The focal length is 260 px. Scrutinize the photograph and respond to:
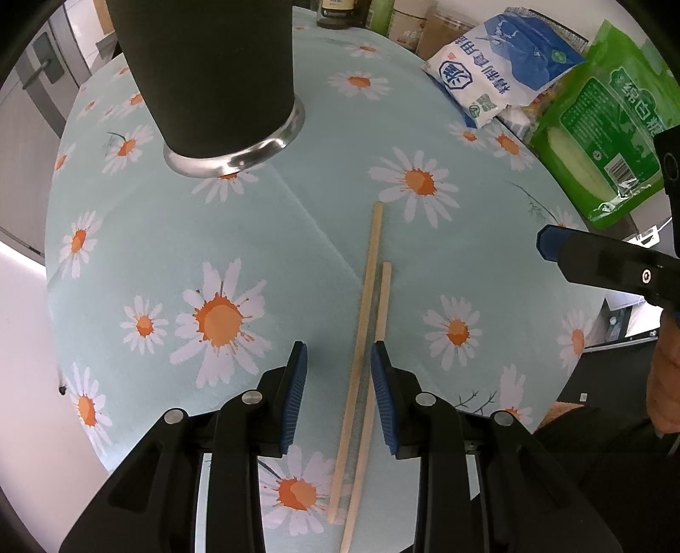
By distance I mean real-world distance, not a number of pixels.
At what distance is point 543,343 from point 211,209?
9.74 inches

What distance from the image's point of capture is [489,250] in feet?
0.524

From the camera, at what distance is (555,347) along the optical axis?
0.477 ft

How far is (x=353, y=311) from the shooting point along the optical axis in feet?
0.458

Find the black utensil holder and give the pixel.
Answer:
(212, 72)

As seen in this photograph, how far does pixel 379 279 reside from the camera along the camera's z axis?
146 millimetres

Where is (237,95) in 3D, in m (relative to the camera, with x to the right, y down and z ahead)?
(-0.059, -0.106, 0.112)

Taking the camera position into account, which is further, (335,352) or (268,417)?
(335,352)

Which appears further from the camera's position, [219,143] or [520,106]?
[520,106]

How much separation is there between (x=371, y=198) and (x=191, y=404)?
0.164 meters

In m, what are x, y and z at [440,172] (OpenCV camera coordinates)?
(0.073, -0.083, 0.174)

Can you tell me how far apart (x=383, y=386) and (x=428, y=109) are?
9.35 inches

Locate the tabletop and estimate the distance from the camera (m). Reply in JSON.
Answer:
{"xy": [178, 238], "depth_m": 0.141}

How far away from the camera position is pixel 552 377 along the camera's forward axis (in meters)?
0.139

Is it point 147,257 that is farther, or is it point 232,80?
point 147,257

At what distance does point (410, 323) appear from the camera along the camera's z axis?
5.55 inches

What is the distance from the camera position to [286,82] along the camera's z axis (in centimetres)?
13.3

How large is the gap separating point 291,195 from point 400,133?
0.105 m

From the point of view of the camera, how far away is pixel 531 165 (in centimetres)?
19.5
